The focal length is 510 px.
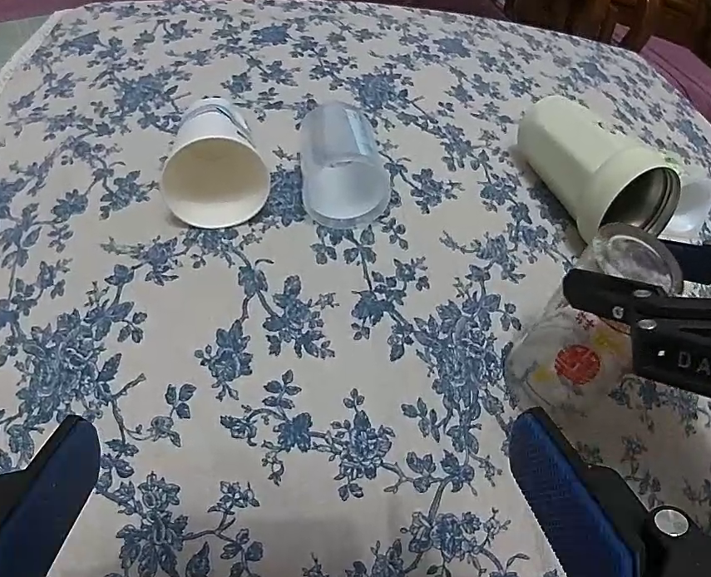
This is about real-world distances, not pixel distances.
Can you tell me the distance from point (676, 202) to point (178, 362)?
37.7 centimetres

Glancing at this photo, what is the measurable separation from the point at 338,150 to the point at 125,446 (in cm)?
21.8

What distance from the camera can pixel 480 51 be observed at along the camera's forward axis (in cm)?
60.9

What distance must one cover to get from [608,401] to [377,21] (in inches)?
22.15

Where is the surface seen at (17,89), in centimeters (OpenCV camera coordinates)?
(-36.0, -21.4, 43.1)

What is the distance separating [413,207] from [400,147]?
3.11 inches

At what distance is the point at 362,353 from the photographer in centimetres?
28.8

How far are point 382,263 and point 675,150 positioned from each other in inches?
18.04

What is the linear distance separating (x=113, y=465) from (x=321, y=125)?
0.255 meters

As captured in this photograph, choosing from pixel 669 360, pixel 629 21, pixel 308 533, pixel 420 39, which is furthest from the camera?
pixel 629 21

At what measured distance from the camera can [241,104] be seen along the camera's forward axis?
442mm

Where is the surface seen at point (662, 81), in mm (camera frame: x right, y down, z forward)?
(527, -338, 701)

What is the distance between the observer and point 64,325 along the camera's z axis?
0.267 metres

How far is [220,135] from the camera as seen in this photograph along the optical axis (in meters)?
0.294

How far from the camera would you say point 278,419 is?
0.254m

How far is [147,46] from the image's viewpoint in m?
0.511

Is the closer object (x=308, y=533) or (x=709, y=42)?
(x=308, y=533)

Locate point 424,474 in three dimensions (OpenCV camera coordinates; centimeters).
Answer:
(3.6, 9.3, 24.4)

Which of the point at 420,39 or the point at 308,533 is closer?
the point at 308,533

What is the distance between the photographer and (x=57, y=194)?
335mm

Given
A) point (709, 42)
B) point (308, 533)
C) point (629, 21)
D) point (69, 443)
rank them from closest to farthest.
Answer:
point (69, 443) → point (308, 533) → point (629, 21) → point (709, 42)

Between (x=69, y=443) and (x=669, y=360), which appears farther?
(x=669, y=360)

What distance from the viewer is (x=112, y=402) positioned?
0.243 metres
